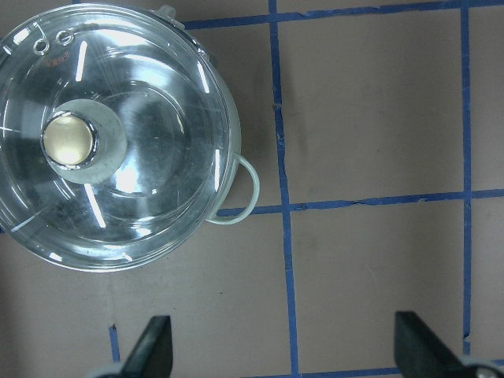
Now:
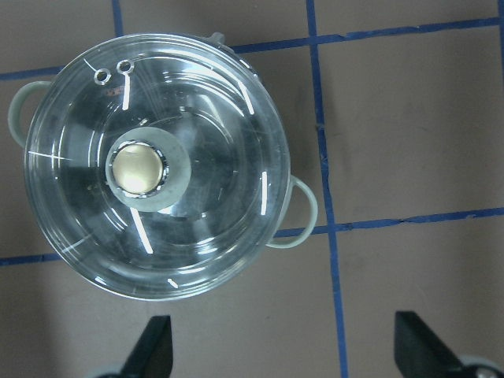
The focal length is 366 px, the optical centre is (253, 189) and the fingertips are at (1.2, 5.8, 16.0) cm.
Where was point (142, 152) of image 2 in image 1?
[73, 123]
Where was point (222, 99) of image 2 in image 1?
[170, 75]
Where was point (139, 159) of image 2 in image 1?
[70, 130]
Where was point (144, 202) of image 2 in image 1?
[79, 174]
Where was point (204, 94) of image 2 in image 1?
[155, 68]
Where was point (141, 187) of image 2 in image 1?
[72, 159]
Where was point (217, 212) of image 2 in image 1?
[168, 188]
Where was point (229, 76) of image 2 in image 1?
[174, 51]
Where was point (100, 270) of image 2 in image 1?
[51, 246]
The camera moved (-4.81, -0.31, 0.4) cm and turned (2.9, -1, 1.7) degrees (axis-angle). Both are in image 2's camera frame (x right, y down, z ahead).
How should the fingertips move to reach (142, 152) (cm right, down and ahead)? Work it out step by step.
Same point in image 1: (73, 123)
Lens distortion: small
With the camera's turn undone = (73, 123) rotated by (-2.9, 1, -1.7) degrees = (81, 148)
Parallax in x = 81 − 142 = -61 px
Pixels from centre = 81 − 253 = -172 px
Depth = (focal length × move right − pixels from centre × move ahead) / parallax = (366 × (-4.81) − (-172) × 0.4) / (-61) = (-1760.46 − (-68.8)) / (-61) = -1691.66 / (-61) = 27.7 cm
Right of the camera = (x − centre x) × depth / focal length = (142 − 253) × 27.7 / 366 = -8.4 cm
Down from the camera = (y − centre y) × depth / focal length = (152 − 189) × 27.7 / 366 = -2.8 cm
Offset = (right, down, depth) − fingertips = (-8.4, -2.8, 27.7) − (1.2, 5.8, 16.0) = (-9.6, -8.6, 11.7) cm
Between the fingers? no
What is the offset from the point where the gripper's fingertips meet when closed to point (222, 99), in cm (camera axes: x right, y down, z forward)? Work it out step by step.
Same point in image 1: (170, 75)
Lens distortion: small
With the camera's turn undone = (170, 75) rotated by (-2.9, 1, -1.7) degrees = (175, 98)
Parallax in x = 175 − 222 = -47 px
Pixels from centre = 175 − 253 = -78 px
Depth = (focal length × move right − pixels from centre × move ahead) / parallax = (366 × (-4.81) − (-78) × 0.4) / (-47) = (-1760.46 − (-31.2)) / (-47) = -1729.26 / (-47) = 36.8 cm
Right of the camera = (x − centre x) × depth / focal length = (222 − 253) × 36.8 / 366 = -3.1 cm
Down from the camera = (y − centre y) × depth / focal length = (99 − 189) × 36.8 / 366 = -9.0 cm
Offset = (right, down, depth) − fingertips = (-3.1, -9.0, 36.8) − (1.2, 5.8, 16.0) = (-4.3, -14.8, 20.8) cm
Between the fingers? no
